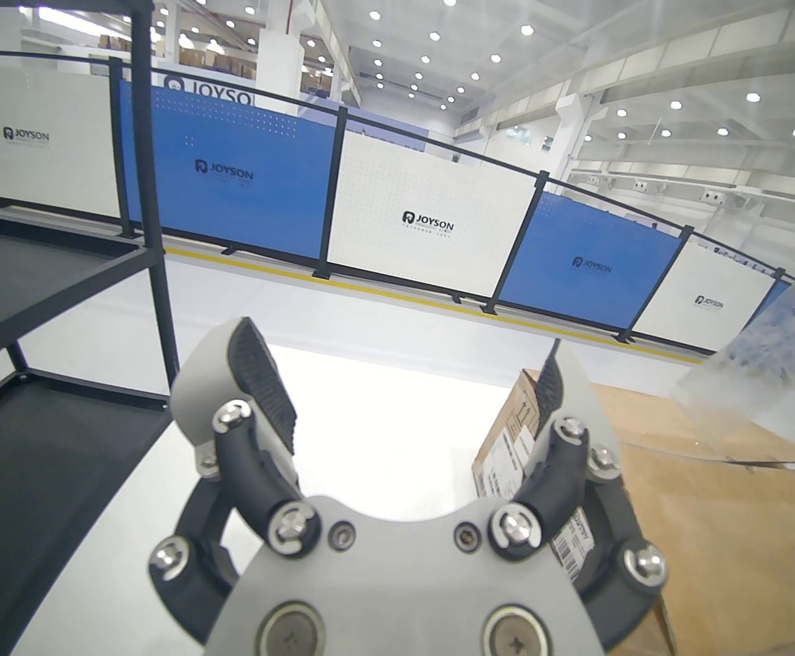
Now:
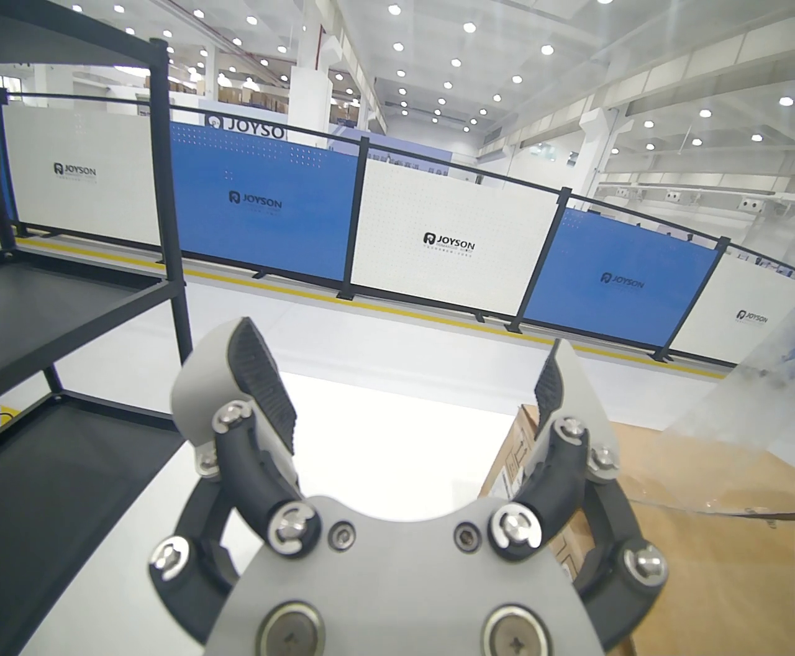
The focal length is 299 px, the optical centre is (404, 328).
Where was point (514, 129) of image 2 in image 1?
[491, 110]
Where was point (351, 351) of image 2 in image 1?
[329, 331]
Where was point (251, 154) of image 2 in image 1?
[220, 120]
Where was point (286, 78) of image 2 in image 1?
[253, 42]
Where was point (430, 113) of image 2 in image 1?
[406, 88]
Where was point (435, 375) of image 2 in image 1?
[414, 354]
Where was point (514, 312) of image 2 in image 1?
[490, 293]
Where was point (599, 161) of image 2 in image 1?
[572, 147]
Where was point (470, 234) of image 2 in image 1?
[449, 214]
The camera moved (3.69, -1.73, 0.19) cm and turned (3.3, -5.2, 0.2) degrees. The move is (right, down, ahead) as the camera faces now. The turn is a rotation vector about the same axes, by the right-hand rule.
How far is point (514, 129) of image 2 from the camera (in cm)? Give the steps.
Match in image 1: (491, 110)
Lens distortion: small
Corrected for the turn = (491, 110) rotated by (-3.3, 5.2, -0.2) degrees = (516, 129)
Shift in x = 516 − 514 = 2 px, too small to triangulate
Estimated depth ≈ 572.7 cm
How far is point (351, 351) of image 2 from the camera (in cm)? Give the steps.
Match in image 1: (329, 331)
Lens distortion: small
Corrected for the turn = (329, 331) rotated by (-3.3, 5.2, -0.2) degrees = (357, 348)
Shift in x = 357 − 351 = 6 px, too small to triangulate
Estimated depth ≈ 178.0 cm
